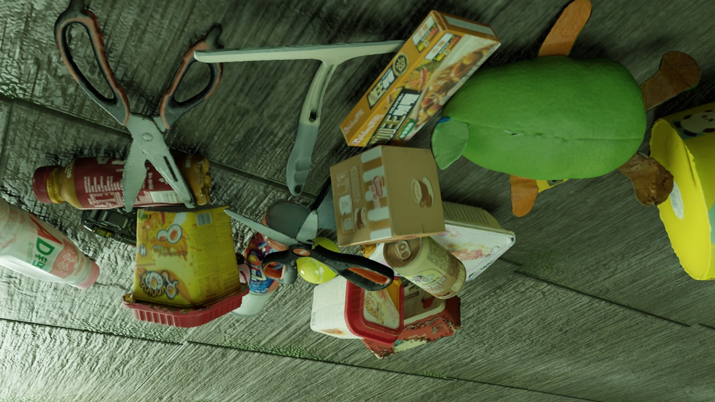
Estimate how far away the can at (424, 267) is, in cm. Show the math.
Opposite edges: (384, 243), (460, 291)
Real size across the view ≈ 11.0 cm
Size in the image = √((460 - 384)² + (291 - 243)²) = 90 px
Focal length ≈ 510 px
Distance = focal length · real size / size in the image = 510 · 11.0 / 90 = 62.3 cm
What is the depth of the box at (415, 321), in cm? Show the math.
Opposite edges: (361, 341), (459, 299)
Real size across the view ≈ 17.9 cm
Size in the image = √((459 - 361)² + (341 - 299)²) = 107 px
Distance = focal length · real size / size in the image = 510 · 17.9 / 107 = 85.3 cm
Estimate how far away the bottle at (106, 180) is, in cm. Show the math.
Opposite edges: (31, 185), (211, 176)
Real size across the view ≈ 19.5 cm
Size in the image = √((211 - 31)² + (185 - 176)²) = 180 px
Distance = focal length · real size / size in the image = 510 · 19.5 / 180 = 55.2 cm
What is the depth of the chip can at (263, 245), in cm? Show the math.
Opposite edges: (291, 201), (240, 317)
Real size across the view ≈ 17.5 cm
Size in the image = √((291 - 240)² + (317 - 201)²) = 127 px
Distance = focal length · real size / size in the image = 510 · 17.5 / 127 = 70.3 cm
